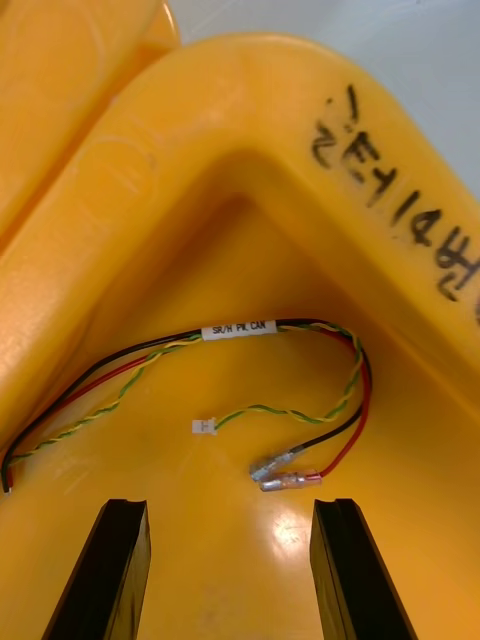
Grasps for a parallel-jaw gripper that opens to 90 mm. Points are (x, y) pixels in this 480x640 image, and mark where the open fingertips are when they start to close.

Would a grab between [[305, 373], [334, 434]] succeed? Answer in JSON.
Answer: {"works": true}

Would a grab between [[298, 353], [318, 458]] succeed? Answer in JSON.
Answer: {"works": true}

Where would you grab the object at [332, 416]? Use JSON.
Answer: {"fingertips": [[300, 368], [331, 441]]}

